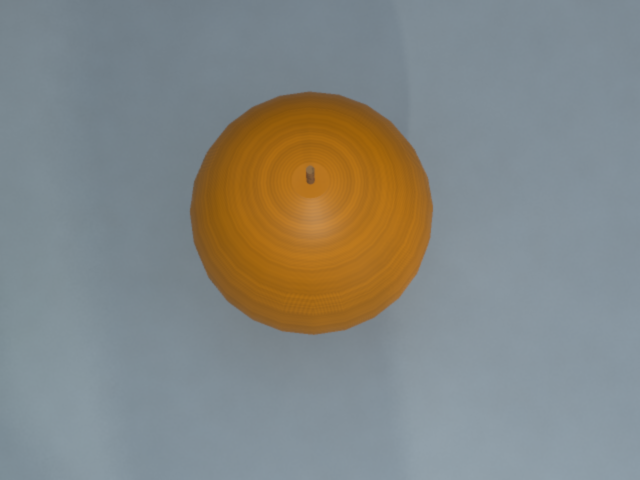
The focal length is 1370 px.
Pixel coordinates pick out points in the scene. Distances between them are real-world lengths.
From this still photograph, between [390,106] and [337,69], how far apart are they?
2.3cm

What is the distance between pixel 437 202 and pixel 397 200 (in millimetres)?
68

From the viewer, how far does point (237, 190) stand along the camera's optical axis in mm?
409

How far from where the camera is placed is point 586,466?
453mm

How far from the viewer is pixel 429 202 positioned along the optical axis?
0.43 meters

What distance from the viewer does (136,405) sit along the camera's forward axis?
45.9 centimetres

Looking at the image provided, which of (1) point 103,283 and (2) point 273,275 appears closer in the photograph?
(2) point 273,275

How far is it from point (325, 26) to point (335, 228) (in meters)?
0.12

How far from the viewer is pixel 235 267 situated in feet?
1.35

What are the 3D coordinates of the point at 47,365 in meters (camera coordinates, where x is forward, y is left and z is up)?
(0.462, 0.092, -0.042)

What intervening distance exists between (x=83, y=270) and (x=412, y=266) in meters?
0.12

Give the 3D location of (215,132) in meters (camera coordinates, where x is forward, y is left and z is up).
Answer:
(0.483, 0.037, 0.038)

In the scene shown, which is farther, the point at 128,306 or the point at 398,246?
the point at 128,306

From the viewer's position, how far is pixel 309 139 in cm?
40.9

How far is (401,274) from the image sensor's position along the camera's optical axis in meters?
0.42

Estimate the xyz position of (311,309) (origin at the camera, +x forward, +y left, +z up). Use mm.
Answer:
(414, 3, -21)

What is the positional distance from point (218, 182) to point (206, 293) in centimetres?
6.5

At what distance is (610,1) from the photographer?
19.51 inches

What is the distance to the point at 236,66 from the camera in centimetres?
49.0

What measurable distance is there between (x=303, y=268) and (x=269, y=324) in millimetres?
34
